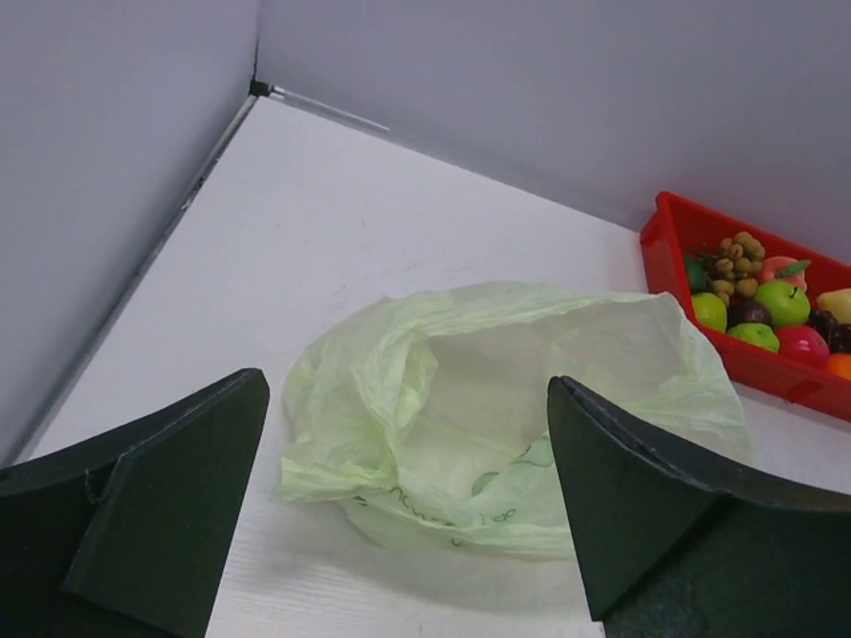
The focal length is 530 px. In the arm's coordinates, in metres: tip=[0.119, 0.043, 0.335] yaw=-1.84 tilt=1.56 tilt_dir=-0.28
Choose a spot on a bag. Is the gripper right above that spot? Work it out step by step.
Bag: pixel (415, 404)
Where the gripper would land: (284, 602)
Gap right in the picture: about 0.065 m
Gap up in the picture: about 0.119 m
Picture right, in the arm's axes = (cos(yaw), sin(yaw)) = (cos(-1.84), sin(-1.84)) = (-0.266, -0.964)
Picture up, in the arm's axes = (-sin(yaw), cos(yaw)) = (0.964, -0.266)
Move = gap right * picture right + gap up * picture up = 0.065 * (-0.266, -0.964) + 0.119 * (0.964, -0.266) = (0.097, -0.094) m
Target = tip + move = (0.119, 0.043) + (0.097, -0.094) = (0.216, -0.051) m
Length of the move = sqrt(0.097^2 + (-0.094)^2) = 0.135 m
Lined up (within 0.02 m)? 0.135 >= 0.02, so no
